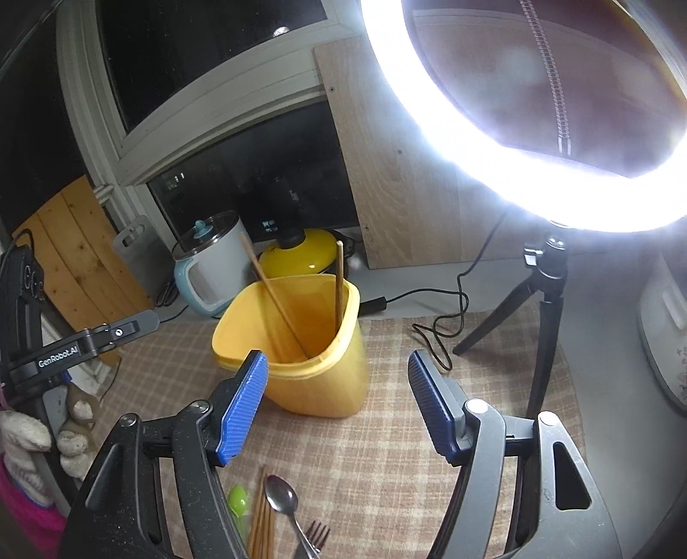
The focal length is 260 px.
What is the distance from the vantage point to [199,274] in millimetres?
456

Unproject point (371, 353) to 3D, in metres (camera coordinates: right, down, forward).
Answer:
(0.044, 0.092, 0.352)

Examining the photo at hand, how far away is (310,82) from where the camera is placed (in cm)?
33.9

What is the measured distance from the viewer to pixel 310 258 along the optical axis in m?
0.410

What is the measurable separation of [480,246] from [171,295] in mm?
765

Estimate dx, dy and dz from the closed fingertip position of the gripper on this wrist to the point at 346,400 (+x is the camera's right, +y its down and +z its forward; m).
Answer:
(0.006, 0.082, 0.127)

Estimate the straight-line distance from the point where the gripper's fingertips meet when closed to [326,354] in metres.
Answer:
0.073

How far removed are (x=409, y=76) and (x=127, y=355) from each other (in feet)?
2.493

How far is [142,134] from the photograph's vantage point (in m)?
0.425

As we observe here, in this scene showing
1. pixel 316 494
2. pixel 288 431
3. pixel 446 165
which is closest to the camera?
pixel 316 494

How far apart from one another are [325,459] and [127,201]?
2.613 ft

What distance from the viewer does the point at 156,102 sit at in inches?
15.37

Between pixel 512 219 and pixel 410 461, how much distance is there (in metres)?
0.394

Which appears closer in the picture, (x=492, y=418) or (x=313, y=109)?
(x=492, y=418)

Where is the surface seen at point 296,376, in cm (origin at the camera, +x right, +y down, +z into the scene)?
(-3.4, 7.0, 19.7)

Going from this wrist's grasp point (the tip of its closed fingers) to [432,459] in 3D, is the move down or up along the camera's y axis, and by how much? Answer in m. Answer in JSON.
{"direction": "down", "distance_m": 0.147}

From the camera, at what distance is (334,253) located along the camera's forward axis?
42.9 centimetres

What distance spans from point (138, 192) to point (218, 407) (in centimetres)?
79.3

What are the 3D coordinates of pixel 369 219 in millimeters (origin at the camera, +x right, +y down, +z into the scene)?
(51, -112, 438)

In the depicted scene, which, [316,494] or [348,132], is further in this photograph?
[348,132]

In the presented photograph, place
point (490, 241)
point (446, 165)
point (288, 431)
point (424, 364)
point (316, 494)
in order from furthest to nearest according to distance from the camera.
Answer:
point (490, 241) > point (446, 165) > point (288, 431) > point (316, 494) > point (424, 364)

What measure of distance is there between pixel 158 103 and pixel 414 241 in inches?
25.47

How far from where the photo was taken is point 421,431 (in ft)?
0.826

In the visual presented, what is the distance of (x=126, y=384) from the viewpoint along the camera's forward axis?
41.7 centimetres

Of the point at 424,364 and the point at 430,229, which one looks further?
the point at 430,229

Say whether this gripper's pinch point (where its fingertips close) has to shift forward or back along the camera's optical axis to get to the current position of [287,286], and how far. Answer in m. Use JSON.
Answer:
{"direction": "forward", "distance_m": 0.164}

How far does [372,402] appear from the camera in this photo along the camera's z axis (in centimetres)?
29.7
